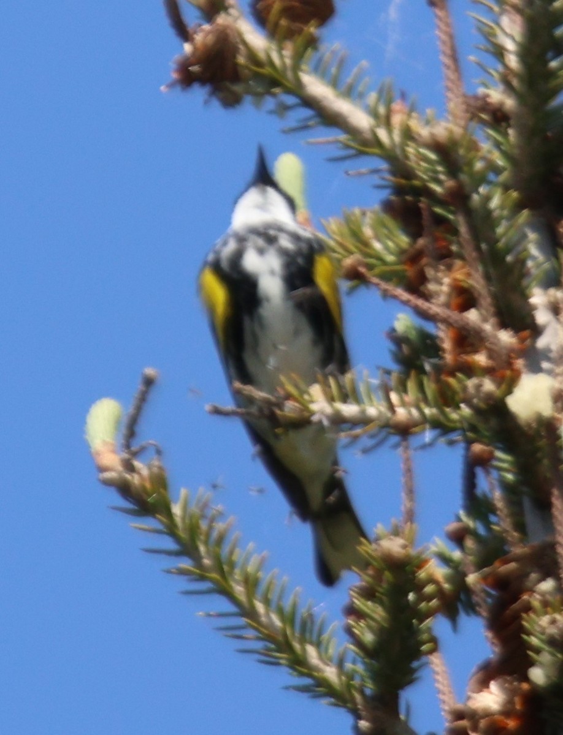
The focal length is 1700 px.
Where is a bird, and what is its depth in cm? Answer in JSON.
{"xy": [281, 343], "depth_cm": 48.3}
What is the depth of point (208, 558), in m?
0.31
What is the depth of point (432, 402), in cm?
30.6
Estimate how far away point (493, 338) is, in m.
0.30
